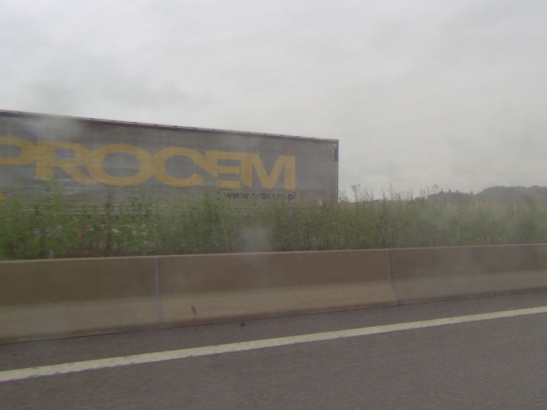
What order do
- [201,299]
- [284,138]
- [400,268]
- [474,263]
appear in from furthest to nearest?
1. [284,138]
2. [474,263]
3. [400,268]
4. [201,299]

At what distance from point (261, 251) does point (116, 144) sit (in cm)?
1069

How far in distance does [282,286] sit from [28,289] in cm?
305

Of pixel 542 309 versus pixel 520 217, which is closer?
pixel 542 309

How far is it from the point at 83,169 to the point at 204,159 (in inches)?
153

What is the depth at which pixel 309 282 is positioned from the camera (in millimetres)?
7608

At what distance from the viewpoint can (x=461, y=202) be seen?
10.2m

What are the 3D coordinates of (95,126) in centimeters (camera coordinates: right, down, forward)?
(-542, -232, 1731)

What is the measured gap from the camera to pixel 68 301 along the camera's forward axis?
6.32 metres

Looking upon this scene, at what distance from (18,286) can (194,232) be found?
257 cm

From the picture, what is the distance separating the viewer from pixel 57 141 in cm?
1687

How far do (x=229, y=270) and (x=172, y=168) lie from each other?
11.7 metres

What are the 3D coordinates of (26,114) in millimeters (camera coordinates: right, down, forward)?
(-7117, -2508, 16467)

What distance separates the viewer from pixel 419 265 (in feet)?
28.2

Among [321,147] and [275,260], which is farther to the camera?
[321,147]

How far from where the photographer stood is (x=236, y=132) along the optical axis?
19304 mm

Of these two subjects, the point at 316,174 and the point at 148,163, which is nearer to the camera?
the point at 148,163

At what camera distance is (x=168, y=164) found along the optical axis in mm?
18382

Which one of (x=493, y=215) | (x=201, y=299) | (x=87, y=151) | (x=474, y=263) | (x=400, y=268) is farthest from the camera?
(x=87, y=151)

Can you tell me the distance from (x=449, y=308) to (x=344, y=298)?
1505mm

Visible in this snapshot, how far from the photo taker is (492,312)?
734 cm

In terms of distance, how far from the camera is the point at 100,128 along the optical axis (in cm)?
1735

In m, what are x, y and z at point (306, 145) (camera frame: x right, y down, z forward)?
(1.27, -2.15, 20.57)
